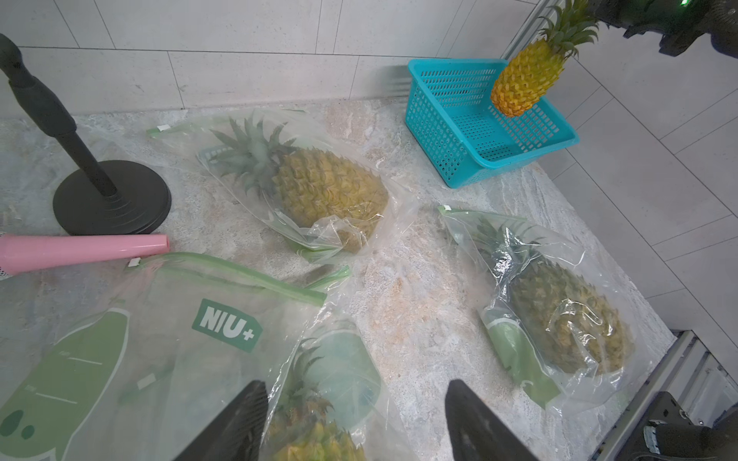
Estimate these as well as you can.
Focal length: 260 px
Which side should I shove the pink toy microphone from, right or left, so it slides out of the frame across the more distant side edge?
left
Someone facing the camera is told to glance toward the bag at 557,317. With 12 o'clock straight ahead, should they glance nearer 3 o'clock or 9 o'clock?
9 o'clock
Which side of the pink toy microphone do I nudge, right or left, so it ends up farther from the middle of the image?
right
